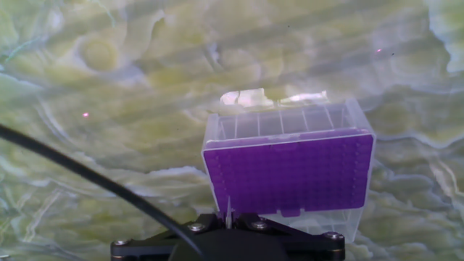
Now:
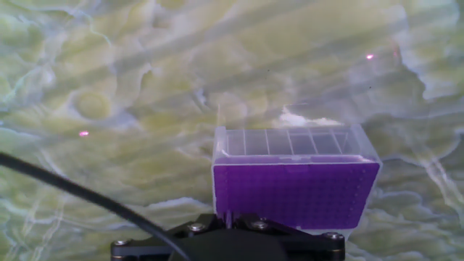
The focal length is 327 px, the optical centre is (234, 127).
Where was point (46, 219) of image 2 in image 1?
[41, 181]
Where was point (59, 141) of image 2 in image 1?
[62, 94]
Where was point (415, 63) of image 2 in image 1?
[442, 30]
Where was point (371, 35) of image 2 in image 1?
out of view
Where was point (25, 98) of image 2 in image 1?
[28, 42]
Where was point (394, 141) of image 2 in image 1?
[411, 117]
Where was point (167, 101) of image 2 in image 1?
[177, 55]
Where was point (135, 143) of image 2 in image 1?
[141, 101]
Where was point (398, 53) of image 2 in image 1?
[426, 17]
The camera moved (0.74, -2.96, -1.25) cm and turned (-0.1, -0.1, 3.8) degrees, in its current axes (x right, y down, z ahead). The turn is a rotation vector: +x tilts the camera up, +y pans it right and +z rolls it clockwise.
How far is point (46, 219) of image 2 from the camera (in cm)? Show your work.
In image 1: (41, 181)
Lens distortion: small
With the camera's turn undone = (41, 181) rotated by (0.1, 0.1, -3.8) degrees = (46, 193)
Disparity in y = 193 - 219 = -26 px
Pixels from centre = 193 - 127 = 66 px
Depth = (focal length * move down - pixels from centre * move ahead) / disparity = (327 * (-2.96) - 66 * (-1.25)) / (-26) = (-967.92 - (-82.5)) / (-26) = -885.42 / (-26) = 34.1 cm
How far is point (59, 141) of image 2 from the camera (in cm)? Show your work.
In image 1: (62, 94)
Lens distortion: small
With the camera's turn undone = (62, 94) rotated by (0.1, 0.1, -3.8) degrees = (61, 105)
Disparity in y = 105 - 141 = -36 px
Pixels from centre = 105 - 127 = -22 px
Depth = (focal length * move down - pixels from centre * move ahead) / disparity = (327 * (-2.96) - (-22) * (-1.25)) / (-36) = (-967.92 - 27.5) / (-36) = -995.42 / (-36) = 27.7 cm
